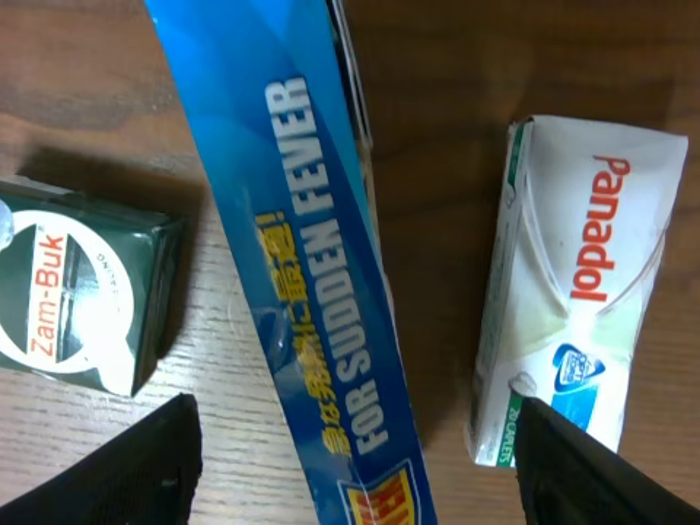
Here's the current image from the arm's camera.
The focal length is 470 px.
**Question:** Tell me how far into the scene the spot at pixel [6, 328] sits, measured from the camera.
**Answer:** The scene depth at the spot at pixel [6, 328] is 15.8 cm.

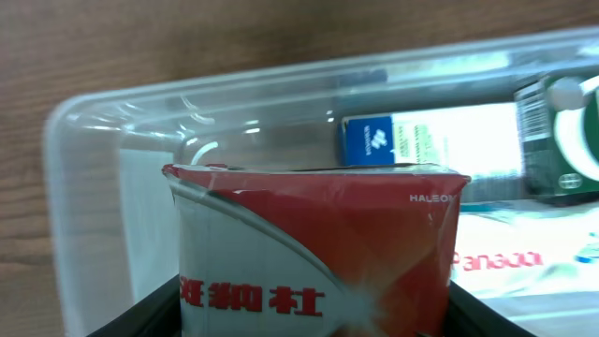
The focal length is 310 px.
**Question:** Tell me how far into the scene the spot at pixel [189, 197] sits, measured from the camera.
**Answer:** The scene depth at the spot at pixel [189, 197] is 6.8 cm.

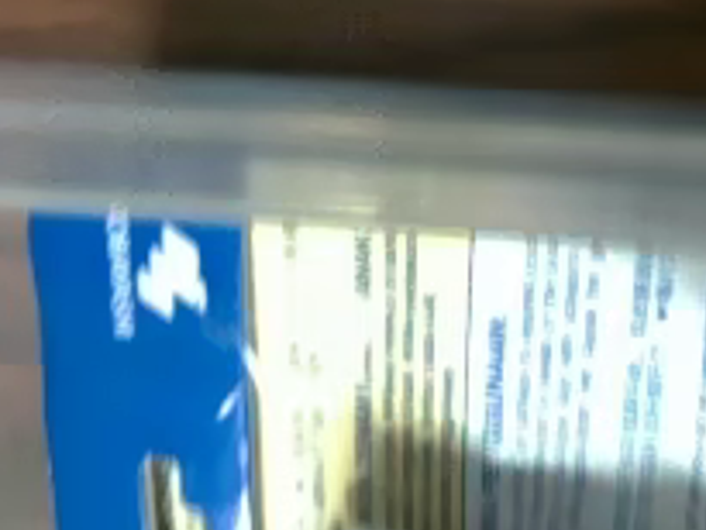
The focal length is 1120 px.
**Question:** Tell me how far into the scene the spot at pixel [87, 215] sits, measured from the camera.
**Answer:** The scene depth at the spot at pixel [87, 215] is 14.3 cm.

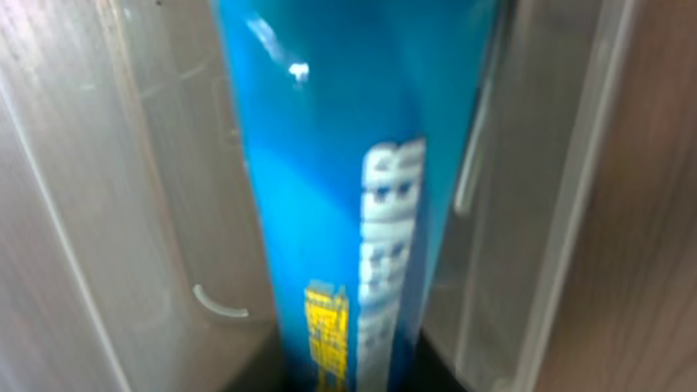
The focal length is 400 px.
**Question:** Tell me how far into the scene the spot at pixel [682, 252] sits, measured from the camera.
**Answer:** The scene depth at the spot at pixel [682, 252] is 24.8 cm.

